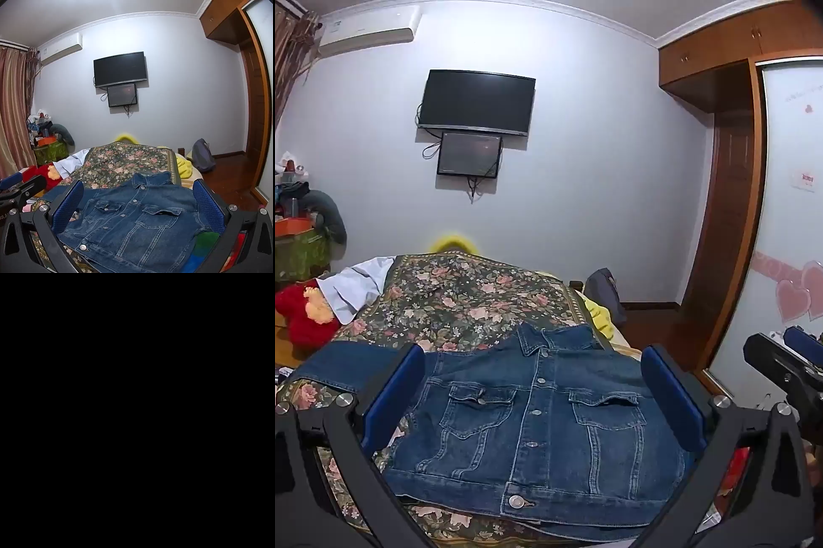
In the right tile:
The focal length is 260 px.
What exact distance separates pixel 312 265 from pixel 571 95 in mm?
2148

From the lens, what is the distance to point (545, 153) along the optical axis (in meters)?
1.66

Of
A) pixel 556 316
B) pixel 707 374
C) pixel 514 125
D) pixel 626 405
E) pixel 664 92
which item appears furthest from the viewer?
pixel 664 92

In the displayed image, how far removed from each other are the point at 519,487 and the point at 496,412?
206 millimetres

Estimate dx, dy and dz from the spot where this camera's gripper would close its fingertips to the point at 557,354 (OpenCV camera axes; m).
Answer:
(0.029, 0.153, 0.456)

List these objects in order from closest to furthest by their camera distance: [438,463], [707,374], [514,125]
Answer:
[438,463] → [707,374] → [514,125]

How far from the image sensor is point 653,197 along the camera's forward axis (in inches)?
78.53

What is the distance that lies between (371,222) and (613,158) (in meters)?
1.85

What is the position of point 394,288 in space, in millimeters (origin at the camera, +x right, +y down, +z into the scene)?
(-522, 49, 767)

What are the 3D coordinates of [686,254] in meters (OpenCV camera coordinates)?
(1.363, -0.193, 2.300)

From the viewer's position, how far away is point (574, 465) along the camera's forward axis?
248 mm

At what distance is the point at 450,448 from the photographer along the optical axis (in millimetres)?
299

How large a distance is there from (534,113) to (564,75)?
413 mm

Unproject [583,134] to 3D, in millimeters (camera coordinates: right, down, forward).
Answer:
(262, -1006, 1676)

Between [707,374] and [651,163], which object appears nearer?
[707,374]

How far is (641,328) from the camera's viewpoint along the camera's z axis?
2005 mm

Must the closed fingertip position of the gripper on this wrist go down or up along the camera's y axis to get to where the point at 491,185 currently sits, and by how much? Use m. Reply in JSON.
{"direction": "up", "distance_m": 0.629}

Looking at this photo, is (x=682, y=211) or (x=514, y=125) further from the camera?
(x=682, y=211)

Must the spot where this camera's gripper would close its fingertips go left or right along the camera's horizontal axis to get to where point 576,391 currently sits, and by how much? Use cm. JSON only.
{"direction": "right", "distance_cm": 6.4}

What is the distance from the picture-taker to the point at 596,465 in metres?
0.25

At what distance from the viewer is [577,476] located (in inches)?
9.23

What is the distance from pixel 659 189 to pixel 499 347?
1.97m

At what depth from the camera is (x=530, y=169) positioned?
1674 mm

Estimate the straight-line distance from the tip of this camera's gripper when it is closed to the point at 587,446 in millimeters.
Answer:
249

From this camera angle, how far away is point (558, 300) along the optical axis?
906 millimetres

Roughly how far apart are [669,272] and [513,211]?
61.53 inches

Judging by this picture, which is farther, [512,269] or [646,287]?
[646,287]
